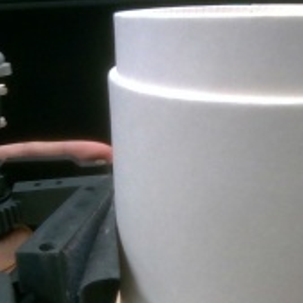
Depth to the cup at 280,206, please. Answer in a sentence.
The cup at 280,206 has a depth from the camera of 5.3 cm.
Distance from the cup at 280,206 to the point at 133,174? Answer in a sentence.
The actual distance between the point at 133,174 and the cup at 280,206 is close to 2.6 cm.
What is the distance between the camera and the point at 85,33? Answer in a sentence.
From the lens, the point at 85,33 is about 124.3 cm away.
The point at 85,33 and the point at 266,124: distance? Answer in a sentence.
The point at 85,33 and the point at 266,124 are 125.9 cm apart.
